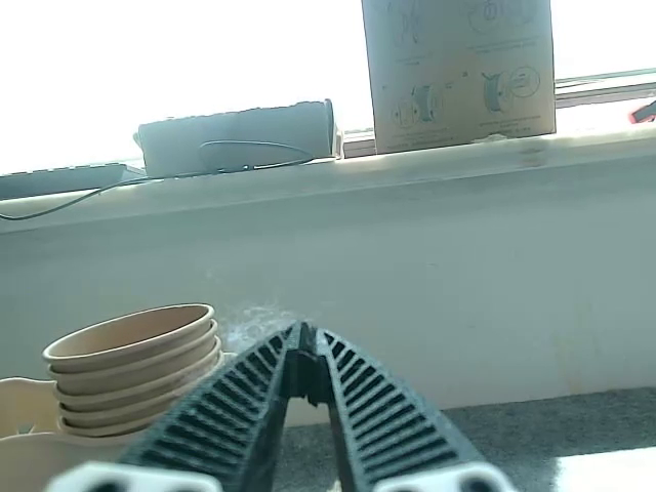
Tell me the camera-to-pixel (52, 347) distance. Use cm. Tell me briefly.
Approximately 21.1 cm.
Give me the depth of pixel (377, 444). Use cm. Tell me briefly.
8.5 cm or so.
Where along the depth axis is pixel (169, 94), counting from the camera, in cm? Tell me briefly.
The depth is 82.4 cm.
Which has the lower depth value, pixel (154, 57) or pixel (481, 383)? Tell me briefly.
Pretty sure it's pixel (481, 383).
